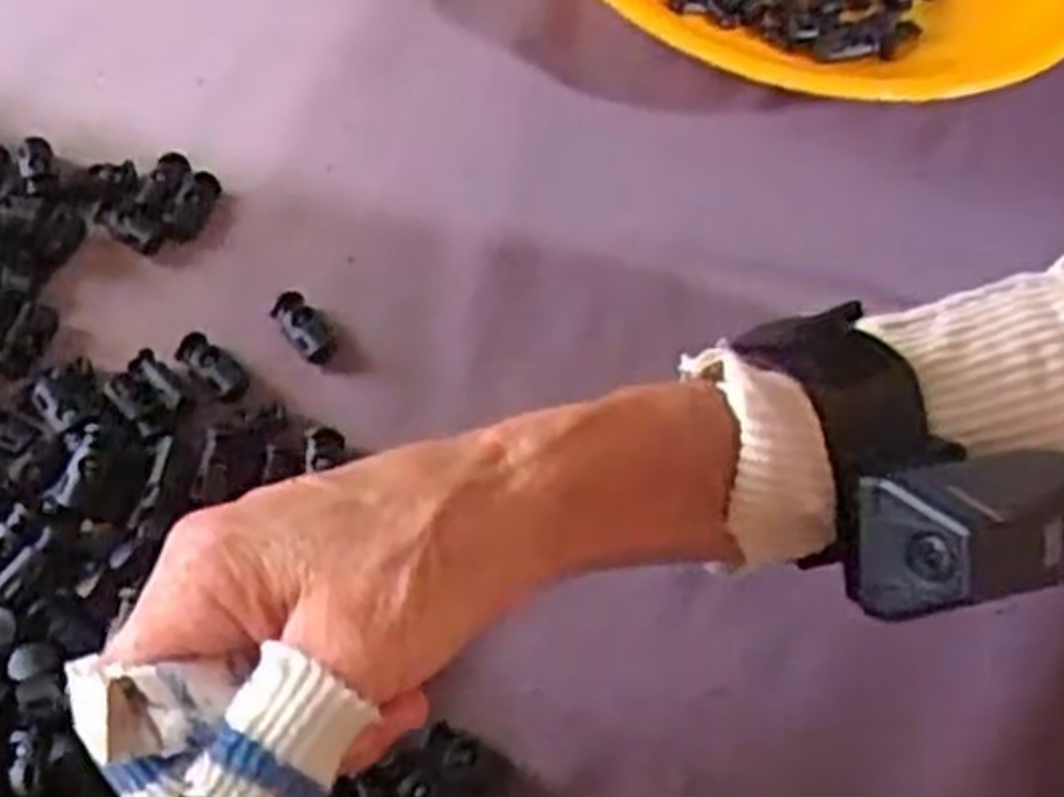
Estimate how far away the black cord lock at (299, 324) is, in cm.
44.1
